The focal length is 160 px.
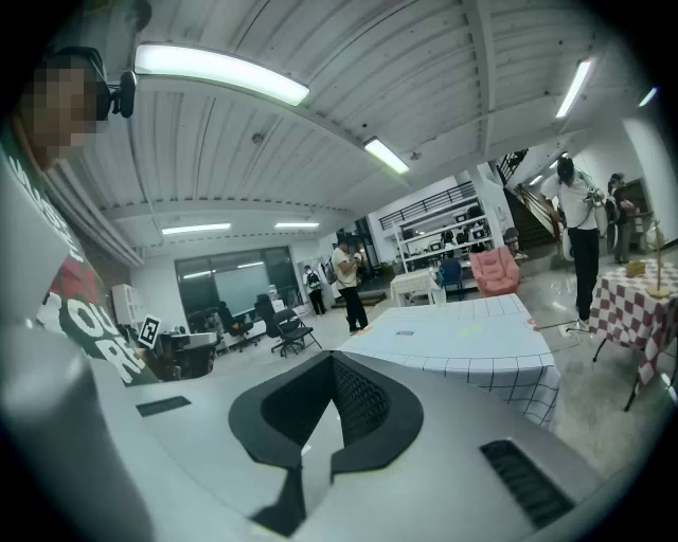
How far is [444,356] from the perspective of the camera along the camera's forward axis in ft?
1.513

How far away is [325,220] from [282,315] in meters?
3.480

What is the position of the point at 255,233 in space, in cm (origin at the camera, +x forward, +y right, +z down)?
(444.7, -243.3, -116.4)

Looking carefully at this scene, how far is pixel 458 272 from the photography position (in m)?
2.691

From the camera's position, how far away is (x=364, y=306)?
463.5 cm

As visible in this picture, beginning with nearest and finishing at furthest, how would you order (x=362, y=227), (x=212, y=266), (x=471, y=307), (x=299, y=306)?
(x=471, y=307) → (x=212, y=266) → (x=299, y=306) → (x=362, y=227)

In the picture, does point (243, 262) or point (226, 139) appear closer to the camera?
point (226, 139)

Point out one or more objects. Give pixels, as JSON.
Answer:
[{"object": "chequered table", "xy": [636, 301]}]

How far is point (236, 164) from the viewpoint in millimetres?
1751

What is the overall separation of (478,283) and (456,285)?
4.788ft

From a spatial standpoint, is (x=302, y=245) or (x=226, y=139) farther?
(x=302, y=245)

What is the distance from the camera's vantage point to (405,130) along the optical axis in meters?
1.850

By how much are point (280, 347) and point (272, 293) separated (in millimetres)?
1787

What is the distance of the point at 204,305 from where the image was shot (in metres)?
3.607

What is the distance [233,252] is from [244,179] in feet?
9.825

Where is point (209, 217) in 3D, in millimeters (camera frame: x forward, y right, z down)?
(2702, -2629, -1127)

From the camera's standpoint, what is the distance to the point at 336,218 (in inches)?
200.51

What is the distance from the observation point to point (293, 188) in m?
2.851
